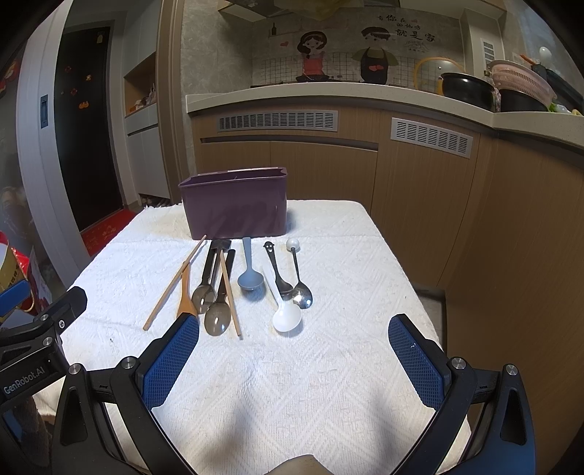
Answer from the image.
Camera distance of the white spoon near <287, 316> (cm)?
24.8 centimetres

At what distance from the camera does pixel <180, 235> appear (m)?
0.412 metres

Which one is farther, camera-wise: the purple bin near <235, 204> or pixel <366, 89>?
Pixel <366, 89>

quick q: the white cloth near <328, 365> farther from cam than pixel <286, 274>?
No

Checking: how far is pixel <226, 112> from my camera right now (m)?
0.879 metres

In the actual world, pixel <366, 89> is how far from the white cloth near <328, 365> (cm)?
77.1 centimetres

